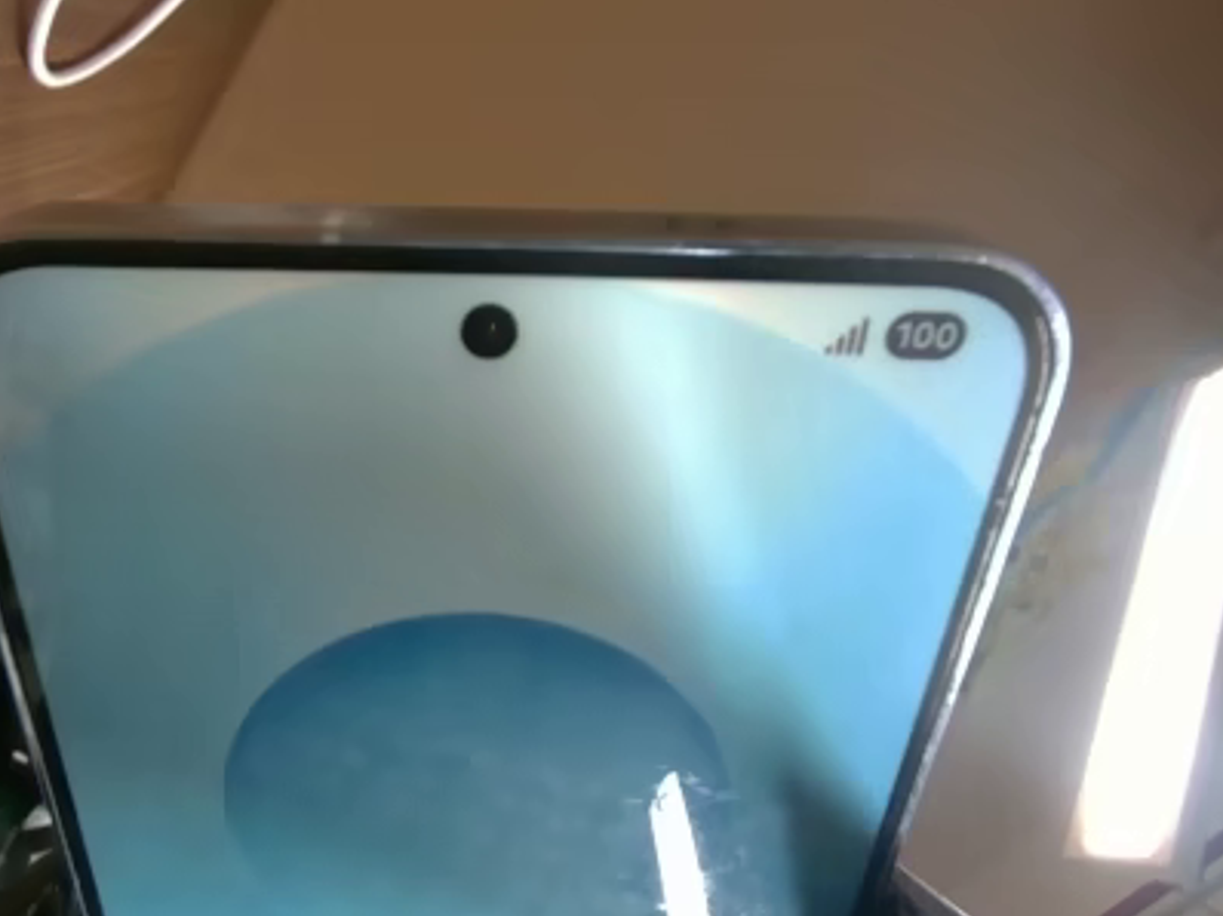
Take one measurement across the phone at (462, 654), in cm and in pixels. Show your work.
True size: about 6.9 cm
Opposite edges: (7, 654), (966, 654)
Apparent size = 966 - 7 = 959 px
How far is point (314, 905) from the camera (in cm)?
8.4
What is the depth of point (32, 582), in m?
0.07
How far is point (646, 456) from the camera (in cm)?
6.3
